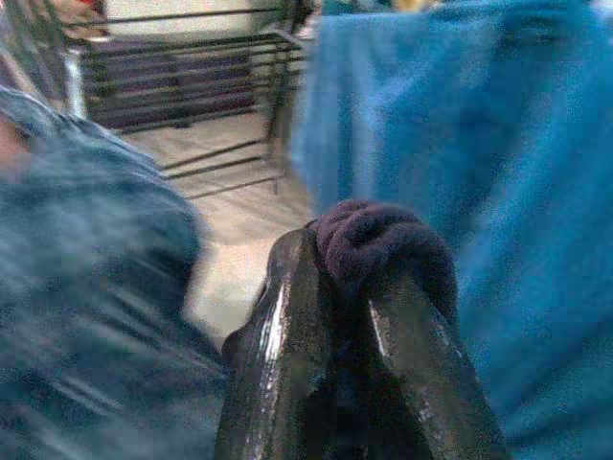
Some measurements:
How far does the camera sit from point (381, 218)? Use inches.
3.0
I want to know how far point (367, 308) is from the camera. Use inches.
2.6
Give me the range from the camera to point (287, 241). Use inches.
3.1
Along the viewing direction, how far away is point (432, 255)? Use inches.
3.0
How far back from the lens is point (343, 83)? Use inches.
14.7
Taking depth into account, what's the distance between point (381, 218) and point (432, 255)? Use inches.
0.5
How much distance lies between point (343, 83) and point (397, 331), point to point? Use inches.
13.7
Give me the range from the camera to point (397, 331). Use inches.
2.4
